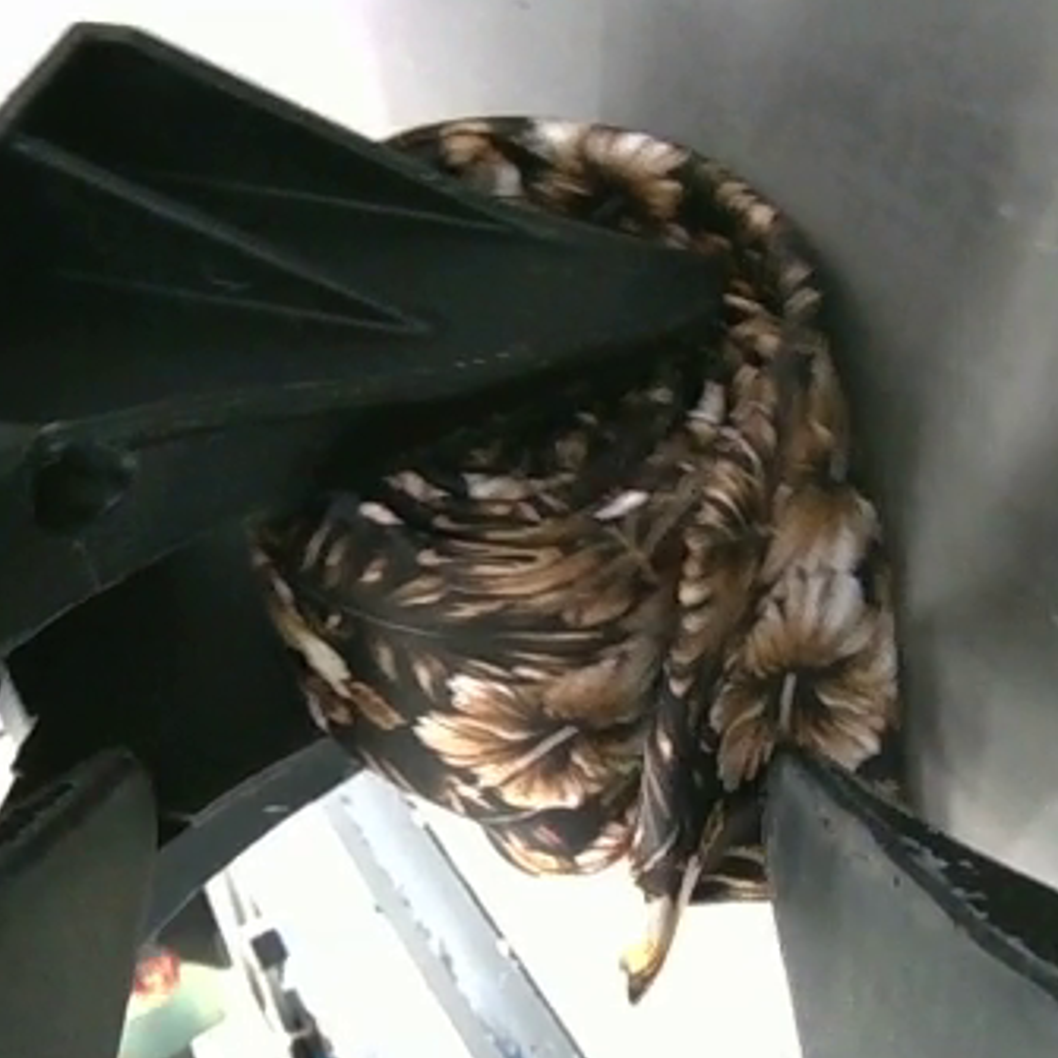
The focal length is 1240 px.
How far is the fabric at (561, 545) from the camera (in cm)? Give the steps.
Actual size ≈ 7.4 cm
Opposite edges: (371, 766), (814, 254)
Size in pixels = √((814 - 371)² + (766 - 254)²) = 677 px
Depth = focal length × actual size / size in pixels = 1240 × 7.4 / 677 = 13.6 cm
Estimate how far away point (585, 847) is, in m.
0.14
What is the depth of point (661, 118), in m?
0.15
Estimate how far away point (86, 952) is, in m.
0.12
